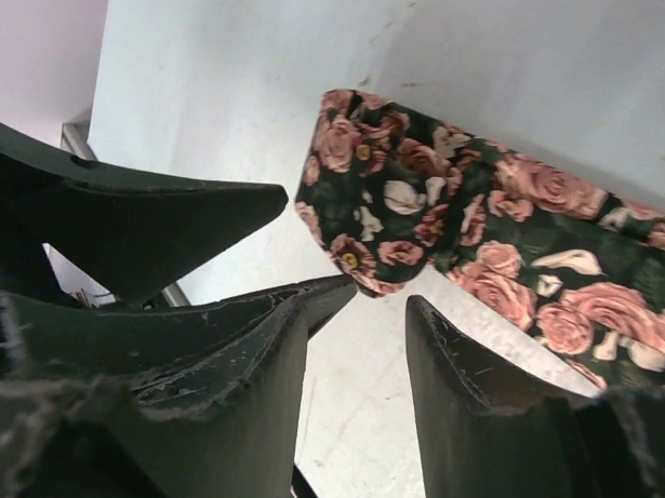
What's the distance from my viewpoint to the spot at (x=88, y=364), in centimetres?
9.4

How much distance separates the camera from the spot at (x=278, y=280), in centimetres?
32.3

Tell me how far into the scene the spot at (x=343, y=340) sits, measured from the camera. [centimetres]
28.3

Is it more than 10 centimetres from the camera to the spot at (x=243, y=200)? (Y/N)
Y

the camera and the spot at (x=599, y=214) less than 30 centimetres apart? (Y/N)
Y

